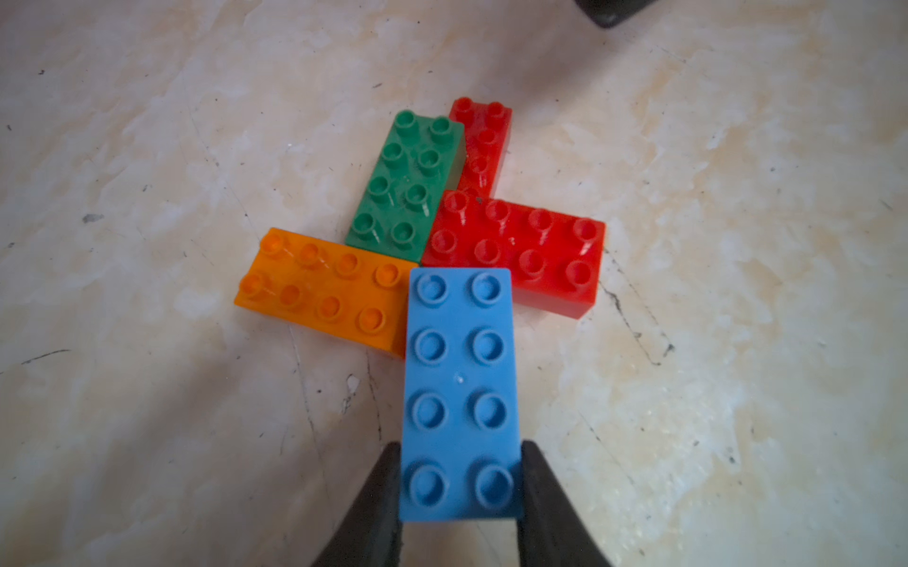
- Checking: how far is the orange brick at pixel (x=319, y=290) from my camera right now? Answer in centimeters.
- 11.4 cm.
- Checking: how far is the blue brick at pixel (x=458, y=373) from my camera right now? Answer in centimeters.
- 8.6 cm.
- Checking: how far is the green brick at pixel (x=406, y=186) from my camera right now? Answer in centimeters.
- 12.6 cm.
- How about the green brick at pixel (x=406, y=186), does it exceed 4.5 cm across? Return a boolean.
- False
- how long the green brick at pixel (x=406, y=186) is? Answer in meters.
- 0.059 m.
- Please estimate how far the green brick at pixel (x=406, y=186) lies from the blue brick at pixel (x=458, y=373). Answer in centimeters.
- 7.3 cm.
